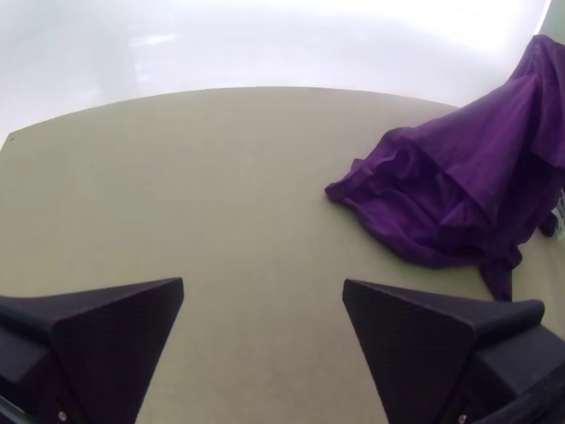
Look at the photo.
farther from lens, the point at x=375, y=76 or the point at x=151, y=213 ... point at x=375, y=76
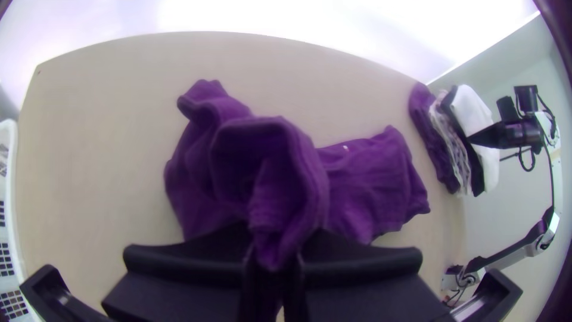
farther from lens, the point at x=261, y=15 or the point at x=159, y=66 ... point at x=261, y=15
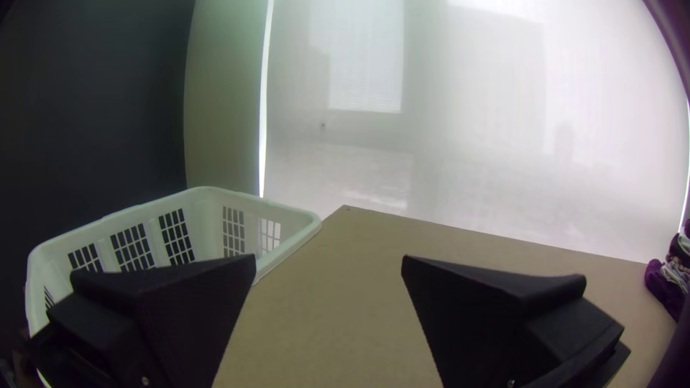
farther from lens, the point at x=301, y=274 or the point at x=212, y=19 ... point at x=212, y=19
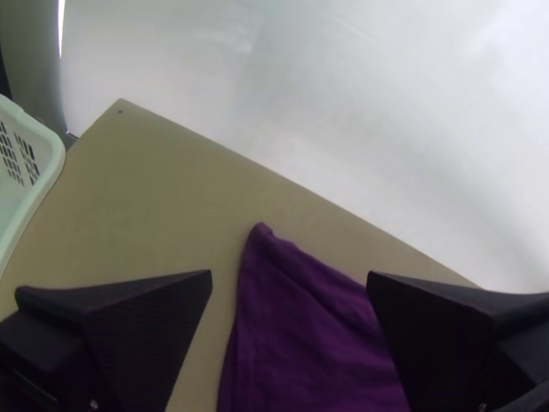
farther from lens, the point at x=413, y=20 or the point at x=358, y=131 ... point at x=358, y=131
